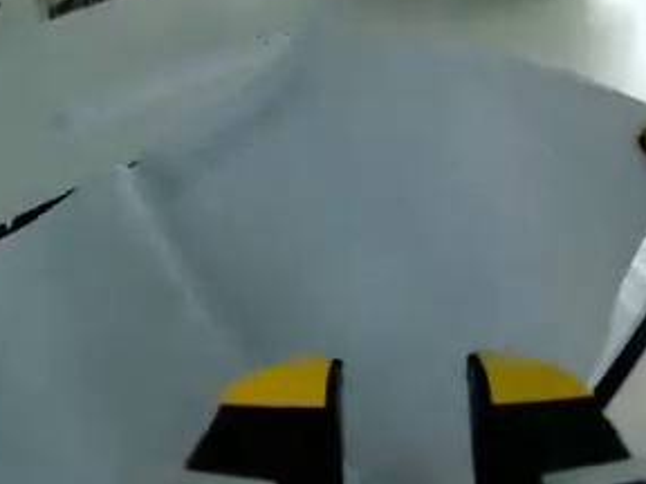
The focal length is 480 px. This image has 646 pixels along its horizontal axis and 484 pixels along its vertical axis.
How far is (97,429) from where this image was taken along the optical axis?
17.9 centimetres

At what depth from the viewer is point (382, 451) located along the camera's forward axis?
0.16 m

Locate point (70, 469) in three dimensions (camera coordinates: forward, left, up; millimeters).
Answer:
(165, 110, -102)

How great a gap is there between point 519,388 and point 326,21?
0.55 m

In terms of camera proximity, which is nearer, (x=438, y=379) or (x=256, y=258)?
(x=438, y=379)

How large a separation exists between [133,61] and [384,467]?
52.6 cm

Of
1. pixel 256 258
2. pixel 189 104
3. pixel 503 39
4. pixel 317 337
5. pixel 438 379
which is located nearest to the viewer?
pixel 438 379

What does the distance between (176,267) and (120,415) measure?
8.5cm

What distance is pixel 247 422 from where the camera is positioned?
8.5cm

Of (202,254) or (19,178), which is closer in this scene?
(202,254)

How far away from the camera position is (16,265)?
260 millimetres

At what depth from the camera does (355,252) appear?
0.23 m

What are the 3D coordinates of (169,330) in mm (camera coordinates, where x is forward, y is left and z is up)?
(211, 72, -43)

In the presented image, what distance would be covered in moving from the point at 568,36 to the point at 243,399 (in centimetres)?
53.3

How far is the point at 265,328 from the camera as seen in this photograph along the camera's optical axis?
0.679ft

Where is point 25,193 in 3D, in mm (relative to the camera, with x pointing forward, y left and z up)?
(325, 240, 24)

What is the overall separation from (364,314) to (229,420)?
12.3 centimetres

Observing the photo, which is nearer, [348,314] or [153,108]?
[348,314]

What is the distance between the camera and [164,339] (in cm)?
20.8

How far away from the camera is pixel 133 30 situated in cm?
62.0

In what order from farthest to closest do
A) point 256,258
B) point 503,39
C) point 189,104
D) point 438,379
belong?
point 503,39
point 189,104
point 256,258
point 438,379

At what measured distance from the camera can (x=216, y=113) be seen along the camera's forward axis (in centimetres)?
34.7

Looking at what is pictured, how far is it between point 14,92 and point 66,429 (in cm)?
50.4
